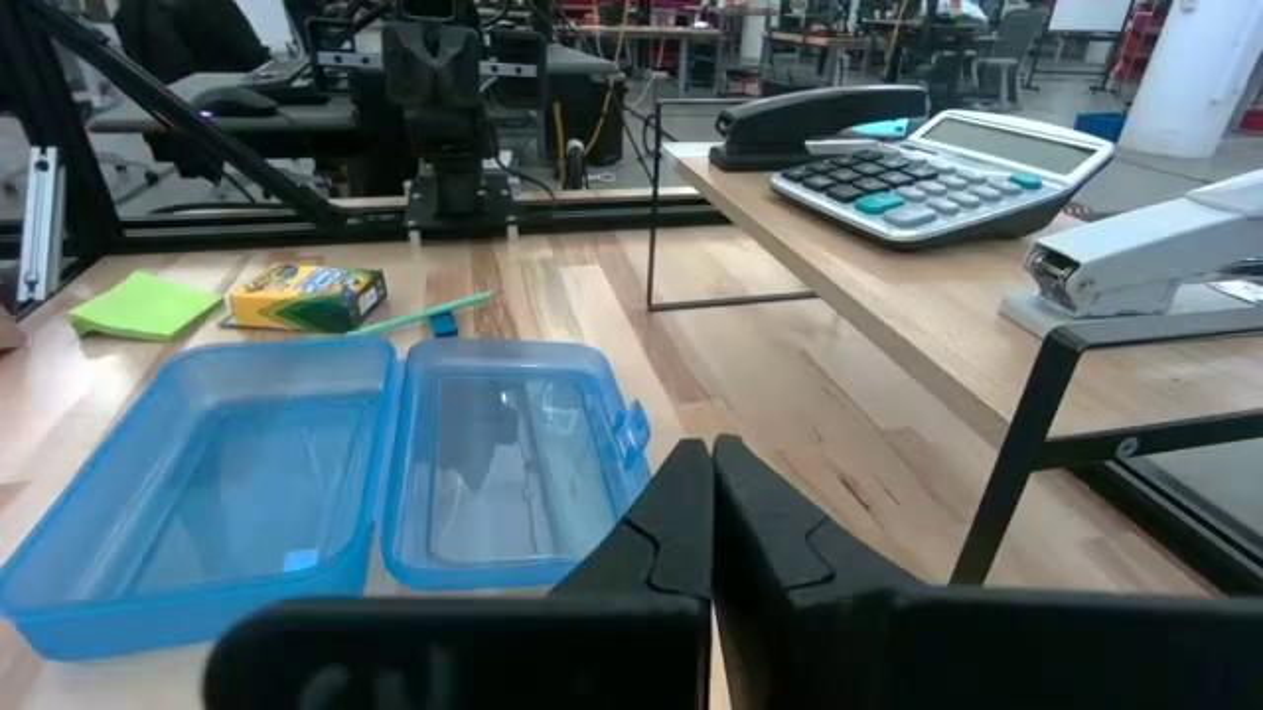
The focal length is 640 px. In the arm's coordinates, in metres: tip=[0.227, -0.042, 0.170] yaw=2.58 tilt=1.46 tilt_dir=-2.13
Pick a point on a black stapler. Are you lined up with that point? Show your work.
Black stapler: at (814, 119)
Going straight down, the gripper lands: below the image
Offset right in the image ≈ 0.109 m
Offset up in the image ≈ 0.382 m
Image right, in the arm's axes = (cos(yaw), sin(yaw)) = (cos(2.58), sin(2.58)) = (-0.846, 0.533)
Image up, in the arm's axes = (-sin(yaw), cos(yaw)) = (-0.533, -0.846)
Move = offset right · image right + offset up · image up = 0.109 · (-0.846, 0.533) + 0.382 · (-0.533, -0.846) = (-0.296, -0.265) m
New position = tip + move = (0.227, -0.042) + (-0.296, -0.265) = (-0.069, -0.307) m
Length of the move = √((-0.296)² + (-0.265)²) = 0.397 m
Lined up (within 0.02 m)? 0.397 ≥ 0.02, so no
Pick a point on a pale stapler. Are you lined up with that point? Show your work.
Pale stapler: at (1145, 253)
Going straight down, the gripper lands: below the image
Offset right in the image ≈ 0.166 m
Offset up in the image ≈ 0.126 m
Image right, in the arm's axes = (cos(yaw), sin(yaw)) = (cos(2.58), sin(2.58)) = (-0.846, 0.533)
Image up, in the arm's axes = (-sin(yaw), cos(yaw)) = (-0.533, -0.846)
Move = offset right · image right + offset up · image up = 0.166 · (-0.846, 0.533) + 0.126 · (-0.533, -0.846) = (-0.208, -0.018) m
New position = tip + move = (0.227, -0.042) + (-0.208, -0.018) = (0.019, -0.060) m
Length of the move = √((-0.208)² + (-0.018)²) = 0.209 m
Lined up (within 0.02 m)? 0.209 ≥ 0.02, so no
